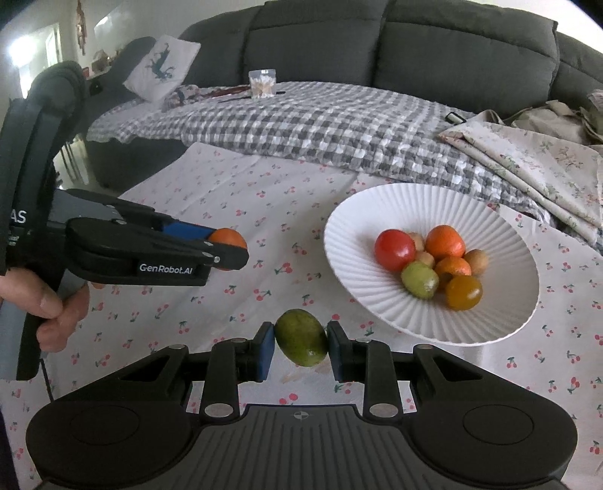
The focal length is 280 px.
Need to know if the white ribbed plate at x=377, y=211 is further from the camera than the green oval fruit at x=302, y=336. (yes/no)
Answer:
Yes.
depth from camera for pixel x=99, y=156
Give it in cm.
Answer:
102.7 centimeters.
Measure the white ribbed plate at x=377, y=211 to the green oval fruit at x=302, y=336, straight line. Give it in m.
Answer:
0.205 meters.
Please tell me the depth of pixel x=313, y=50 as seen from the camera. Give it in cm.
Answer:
81.3 centimeters.
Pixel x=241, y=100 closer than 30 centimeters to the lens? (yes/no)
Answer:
No.
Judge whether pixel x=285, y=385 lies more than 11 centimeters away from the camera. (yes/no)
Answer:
Yes.
